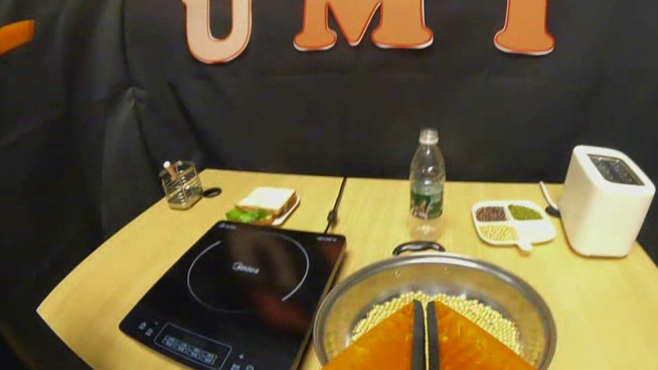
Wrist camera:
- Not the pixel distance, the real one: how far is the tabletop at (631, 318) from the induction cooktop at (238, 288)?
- 0.533 metres.
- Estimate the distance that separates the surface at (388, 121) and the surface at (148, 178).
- 0.852 metres.
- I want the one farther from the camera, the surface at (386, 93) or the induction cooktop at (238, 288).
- The surface at (386, 93).
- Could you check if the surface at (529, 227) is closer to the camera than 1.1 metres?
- Yes.
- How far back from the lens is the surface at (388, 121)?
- 0.773 metres.
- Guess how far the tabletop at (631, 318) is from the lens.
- 0.252 metres.
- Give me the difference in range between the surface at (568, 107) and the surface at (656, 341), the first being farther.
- 0.419 metres.
